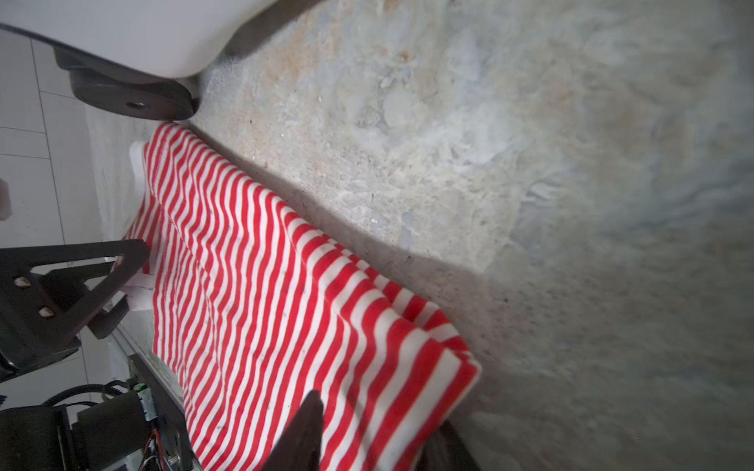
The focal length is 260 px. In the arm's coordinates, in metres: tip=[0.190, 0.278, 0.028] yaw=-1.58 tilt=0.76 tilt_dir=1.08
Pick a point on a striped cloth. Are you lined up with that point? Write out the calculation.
Striped cloth: pixel (281, 319)
Going straight down, the gripper lands at: (361, 403)
Gap right in the image ≈ -0.061 m
Gap up in the image ≈ 0.011 m
Image right, in the arm's axes = (cos(yaw), sin(yaw)) = (cos(-1.58), sin(-1.58)) = (-0.009, -1.000)
Image up, in the arm's axes = (-sin(yaw), cos(yaw)) = (1.000, -0.009)
Move = gap right * image right + gap up * image up = -0.061 * (-0.009, -1.000) + 0.011 * (1.000, -0.009) = (0.012, 0.061) m
Goal = tip + move = (0.190, 0.278) + (0.012, 0.061) = (0.202, 0.339) m
Distance to move = sqrt(0.012^2 + 0.061^2) = 0.062 m
Lined up (within 0.02 m)? 0.062 >= 0.02, so no
